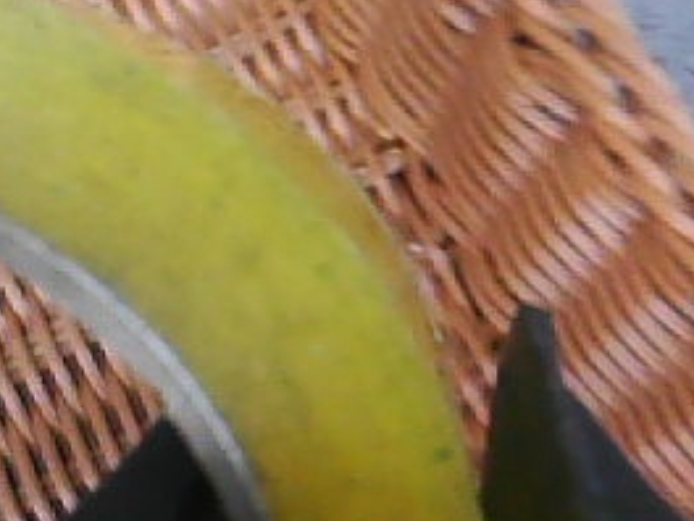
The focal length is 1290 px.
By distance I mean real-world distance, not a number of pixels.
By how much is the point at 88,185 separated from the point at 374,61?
6.75 inches

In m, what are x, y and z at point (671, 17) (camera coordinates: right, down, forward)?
(0.070, -0.053, 0.274)

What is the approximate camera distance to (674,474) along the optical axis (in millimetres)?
224

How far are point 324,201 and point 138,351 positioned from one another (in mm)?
18

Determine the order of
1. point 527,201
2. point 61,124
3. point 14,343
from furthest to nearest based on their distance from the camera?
point 14,343, point 527,201, point 61,124

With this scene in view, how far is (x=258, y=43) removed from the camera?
270 millimetres

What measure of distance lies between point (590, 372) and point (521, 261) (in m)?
0.024

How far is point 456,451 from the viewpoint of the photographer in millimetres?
95

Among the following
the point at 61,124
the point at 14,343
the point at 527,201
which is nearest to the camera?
the point at 61,124

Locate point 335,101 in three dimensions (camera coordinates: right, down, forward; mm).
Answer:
(-2, -33, 266)

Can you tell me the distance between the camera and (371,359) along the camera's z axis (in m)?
0.092

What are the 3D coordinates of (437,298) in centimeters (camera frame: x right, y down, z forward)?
(1.8, 0.8, 25.7)

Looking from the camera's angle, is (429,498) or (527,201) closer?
(429,498)

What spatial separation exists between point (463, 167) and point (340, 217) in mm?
149

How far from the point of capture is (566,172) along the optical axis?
0.718ft

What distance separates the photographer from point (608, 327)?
22.5 cm

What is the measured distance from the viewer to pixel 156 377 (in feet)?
0.295

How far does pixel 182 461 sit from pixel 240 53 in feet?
0.591

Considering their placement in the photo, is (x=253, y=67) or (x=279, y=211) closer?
(x=279, y=211)

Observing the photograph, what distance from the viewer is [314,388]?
0.091 m

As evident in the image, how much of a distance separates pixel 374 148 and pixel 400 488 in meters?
0.173

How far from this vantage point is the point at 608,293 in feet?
0.725
